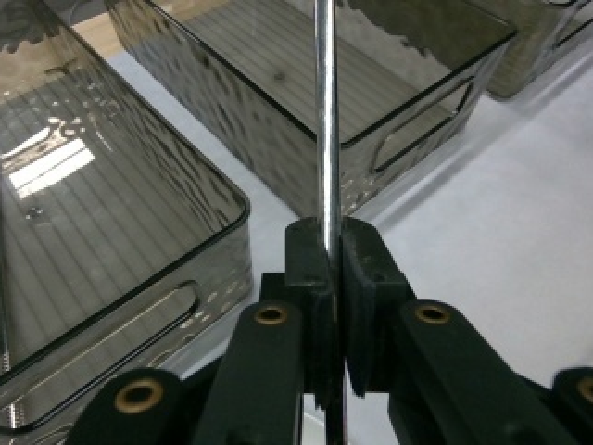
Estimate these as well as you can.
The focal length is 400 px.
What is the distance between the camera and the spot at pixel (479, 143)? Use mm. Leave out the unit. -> 287
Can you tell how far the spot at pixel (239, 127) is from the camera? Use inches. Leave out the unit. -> 9.5
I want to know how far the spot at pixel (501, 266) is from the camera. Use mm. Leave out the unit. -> 235
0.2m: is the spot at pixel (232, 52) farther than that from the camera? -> yes
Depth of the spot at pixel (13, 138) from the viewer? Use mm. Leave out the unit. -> 277
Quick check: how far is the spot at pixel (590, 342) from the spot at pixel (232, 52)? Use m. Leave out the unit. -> 0.317
